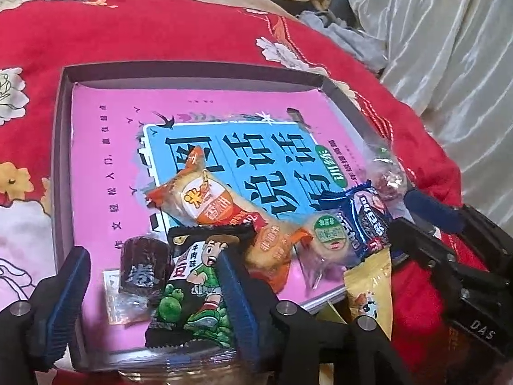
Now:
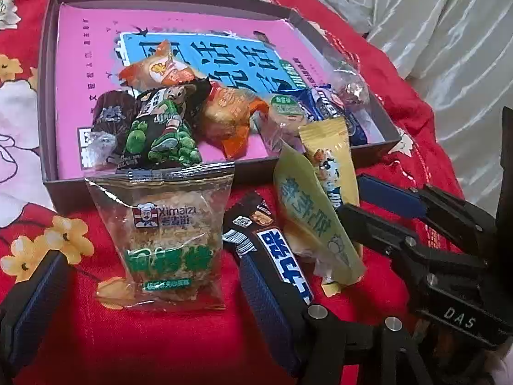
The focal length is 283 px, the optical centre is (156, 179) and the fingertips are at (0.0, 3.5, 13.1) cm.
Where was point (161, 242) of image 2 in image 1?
out of view
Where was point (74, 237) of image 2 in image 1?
out of view
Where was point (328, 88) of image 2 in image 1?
[369, 189]
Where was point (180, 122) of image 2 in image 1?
[220, 297]
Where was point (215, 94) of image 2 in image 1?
[258, 237]
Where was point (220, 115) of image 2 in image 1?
[261, 260]
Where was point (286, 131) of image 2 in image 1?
[329, 266]
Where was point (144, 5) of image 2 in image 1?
[168, 83]
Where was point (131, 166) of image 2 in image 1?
[165, 334]
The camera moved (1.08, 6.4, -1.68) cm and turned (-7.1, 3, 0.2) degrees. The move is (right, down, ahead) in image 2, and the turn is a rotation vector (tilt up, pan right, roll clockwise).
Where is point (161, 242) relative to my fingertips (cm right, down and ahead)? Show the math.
Match in image 1: out of view, so can't triangulate
Depth ~ 11.2 cm
Right of the camera = (x - centre x) * depth / focal length = (161 - 156) * 11.2 / 283 = 0.2 cm
Down from the camera = (y - centre y) * depth / focal length = (242 - 179) * 11.2 / 283 = 2.5 cm
From the fingertips = (right, down, depth) - fingertips = (0.2, 2.5, 11.2) - (0.0, 3.5, 13.1) = (0.2, -1.0, -1.9) cm
Between the fingers? maybe
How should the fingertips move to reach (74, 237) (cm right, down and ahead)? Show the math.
Match in image 1: out of view, so can't triangulate
Depth ~ 12.7 cm
Right of the camera ~ -3.8 cm
Down from the camera ~ 2.7 cm
From the fingertips = (right, down, depth) - fingertips = (-3.8, 2.7, 12.7) - (0.0, 3.5, 13.1) = (-3.8, -0.8, -0.4) cm
Between the fingers? maybe
